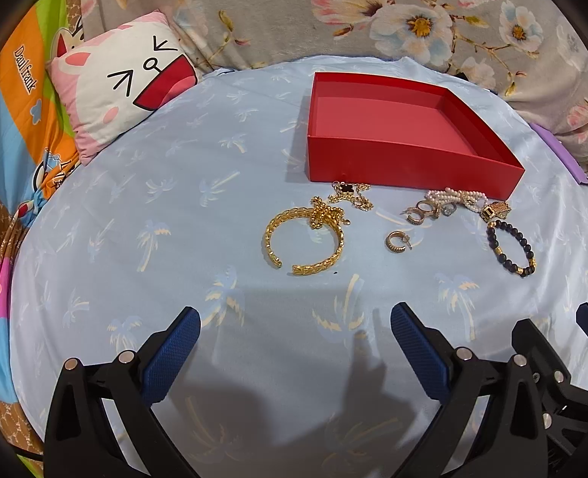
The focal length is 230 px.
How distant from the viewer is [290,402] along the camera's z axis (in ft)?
0.364

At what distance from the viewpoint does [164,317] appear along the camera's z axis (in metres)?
0.146

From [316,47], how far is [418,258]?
0.579 m

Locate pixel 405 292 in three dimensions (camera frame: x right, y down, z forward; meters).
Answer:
(0.076, 0.037, 0.145)

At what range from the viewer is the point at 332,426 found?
10.0 centimetres

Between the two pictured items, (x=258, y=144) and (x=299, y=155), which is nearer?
(x=299, y=155)

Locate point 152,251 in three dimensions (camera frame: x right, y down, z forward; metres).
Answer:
(-0.126, 0.012, 0.181)

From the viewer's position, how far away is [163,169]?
256mm

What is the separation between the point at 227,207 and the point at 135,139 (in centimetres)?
32.4

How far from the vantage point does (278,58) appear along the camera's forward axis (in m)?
0.483

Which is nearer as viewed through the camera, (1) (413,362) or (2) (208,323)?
(1) (413,362)

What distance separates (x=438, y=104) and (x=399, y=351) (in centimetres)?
41.8

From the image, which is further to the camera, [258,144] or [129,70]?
[129,70]

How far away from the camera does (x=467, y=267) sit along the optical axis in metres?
0.149

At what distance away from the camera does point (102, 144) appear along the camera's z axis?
345mm

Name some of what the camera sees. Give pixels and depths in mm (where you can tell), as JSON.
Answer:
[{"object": "pale blue palm-print sheet", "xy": [141, 227], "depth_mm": 200}, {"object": "gold beaded chain", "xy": [326, 217]}, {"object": "cartoon-face pillow", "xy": [122, 90], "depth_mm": 318}, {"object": "dark clover charm", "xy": [348, 189], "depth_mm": 203}, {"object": "gold open bangle", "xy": [304, 238]}, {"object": "single gold hoop earring", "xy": [395, 241]}]

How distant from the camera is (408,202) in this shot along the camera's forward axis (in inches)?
7.63

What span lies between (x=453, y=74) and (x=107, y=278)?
83.1 centimetres
